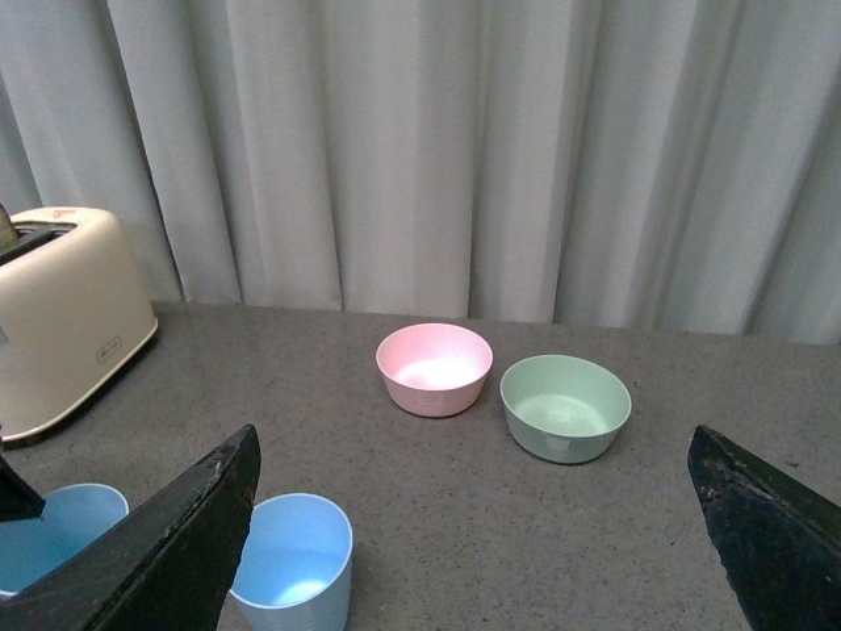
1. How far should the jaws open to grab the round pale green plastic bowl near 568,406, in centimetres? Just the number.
11.8
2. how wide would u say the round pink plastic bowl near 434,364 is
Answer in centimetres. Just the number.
11.2
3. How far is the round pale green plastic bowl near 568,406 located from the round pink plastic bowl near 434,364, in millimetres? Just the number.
153
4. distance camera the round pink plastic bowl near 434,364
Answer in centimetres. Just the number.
59.2
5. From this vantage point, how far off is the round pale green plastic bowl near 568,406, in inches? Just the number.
20.7
